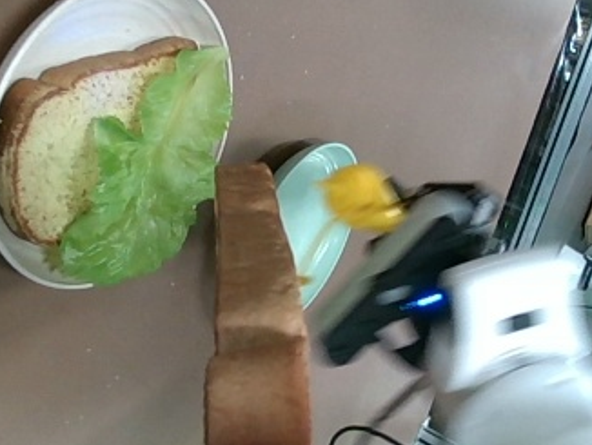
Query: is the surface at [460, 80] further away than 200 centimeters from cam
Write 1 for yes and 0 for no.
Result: 0
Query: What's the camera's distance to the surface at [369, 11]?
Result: 69.5 centimeters
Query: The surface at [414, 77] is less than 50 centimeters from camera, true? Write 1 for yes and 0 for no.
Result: 0
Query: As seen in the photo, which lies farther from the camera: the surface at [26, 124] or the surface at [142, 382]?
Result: The surface at [142, 382]
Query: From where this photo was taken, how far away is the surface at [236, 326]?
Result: 13.1 centimeters
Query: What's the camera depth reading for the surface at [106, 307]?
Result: 52.7 centimeters
